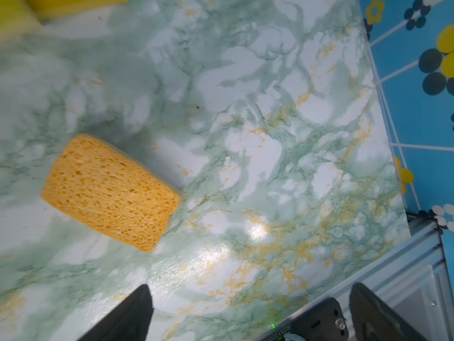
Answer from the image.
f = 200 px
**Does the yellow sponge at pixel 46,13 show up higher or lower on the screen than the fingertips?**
The yellow sponge at pixel 46,13 is higher in the image.

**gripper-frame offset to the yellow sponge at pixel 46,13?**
Travel 0.187 metres to the left, 0.132 metres up and 0.171 metres forward.

